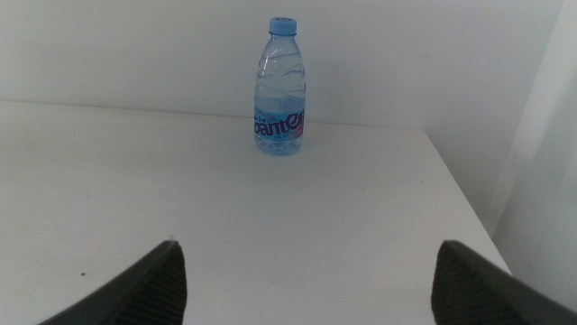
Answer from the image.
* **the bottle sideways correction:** left: 0.7 inches
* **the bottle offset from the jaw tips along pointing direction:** 15.6 inches
